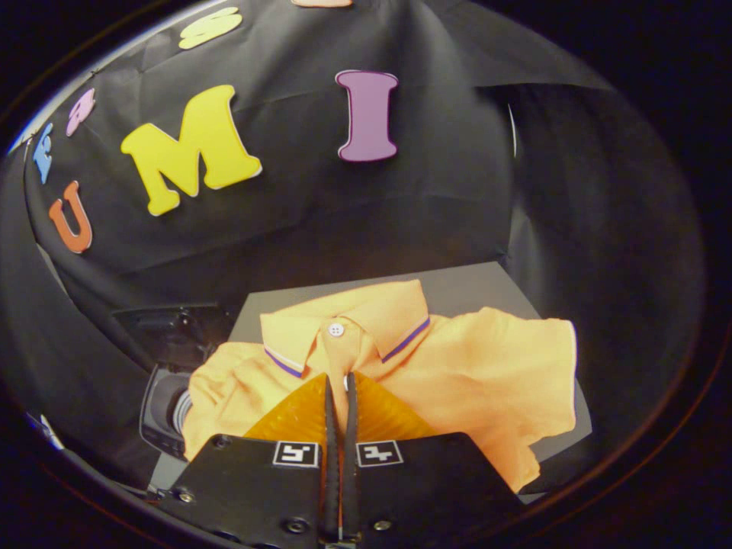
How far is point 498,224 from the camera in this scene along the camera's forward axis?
571mm

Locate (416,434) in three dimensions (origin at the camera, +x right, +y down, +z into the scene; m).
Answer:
(0.023, 0.075, 0.079)

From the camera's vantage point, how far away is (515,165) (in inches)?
18.47

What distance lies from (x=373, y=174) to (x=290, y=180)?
19.8cm

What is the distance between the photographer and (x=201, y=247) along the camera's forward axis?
57.7cm

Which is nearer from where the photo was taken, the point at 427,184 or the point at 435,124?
the point at 435,124

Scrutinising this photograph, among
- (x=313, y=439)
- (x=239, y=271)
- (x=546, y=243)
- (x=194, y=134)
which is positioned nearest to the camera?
(x=313, y=439)

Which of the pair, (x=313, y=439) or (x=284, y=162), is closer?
(x=313, y=439)

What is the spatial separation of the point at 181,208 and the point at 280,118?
367 millimetres

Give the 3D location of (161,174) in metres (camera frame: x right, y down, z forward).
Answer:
(-0.509, -0.298, 0.403)

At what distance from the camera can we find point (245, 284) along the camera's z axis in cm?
68.9

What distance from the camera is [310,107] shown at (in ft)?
1.332

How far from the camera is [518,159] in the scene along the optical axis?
0.455 m

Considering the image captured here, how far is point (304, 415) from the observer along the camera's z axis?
3.64 inches

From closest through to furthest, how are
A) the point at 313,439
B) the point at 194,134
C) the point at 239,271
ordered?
1. the point at 313,439
2. the point at 194,134
3. the point at 239,271

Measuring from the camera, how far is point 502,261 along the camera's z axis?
2.052 ft

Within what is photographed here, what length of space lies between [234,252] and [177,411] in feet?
1.815

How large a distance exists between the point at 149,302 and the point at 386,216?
3.028 ft

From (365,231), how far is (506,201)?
1.293ft

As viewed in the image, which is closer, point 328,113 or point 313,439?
point 313,439

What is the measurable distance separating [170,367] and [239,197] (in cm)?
53.1

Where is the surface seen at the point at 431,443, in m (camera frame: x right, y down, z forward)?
(0.026, 0.069, 0.065)

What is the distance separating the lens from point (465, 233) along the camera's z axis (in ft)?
2.004
